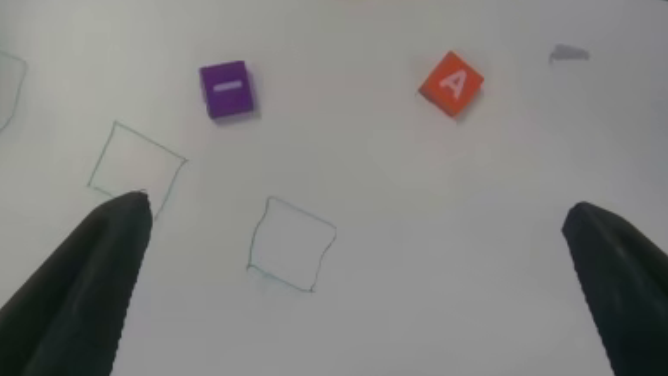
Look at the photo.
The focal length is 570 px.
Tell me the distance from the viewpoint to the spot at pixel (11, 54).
36.3 cm
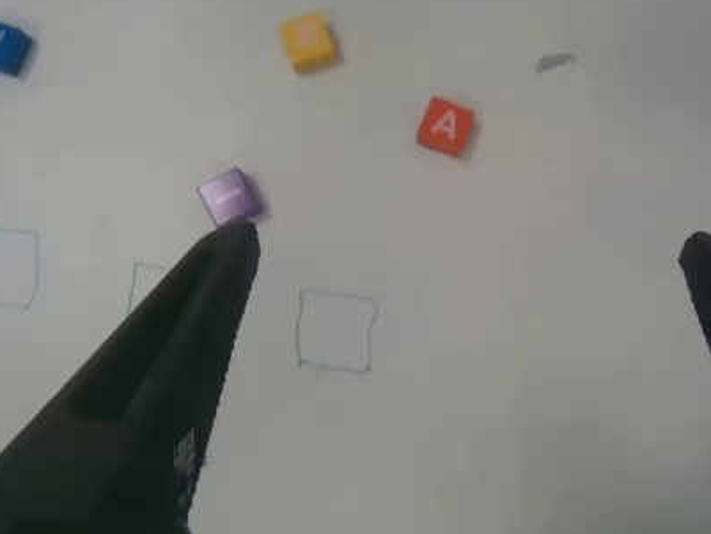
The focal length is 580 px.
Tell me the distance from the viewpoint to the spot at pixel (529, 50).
38.7 cm
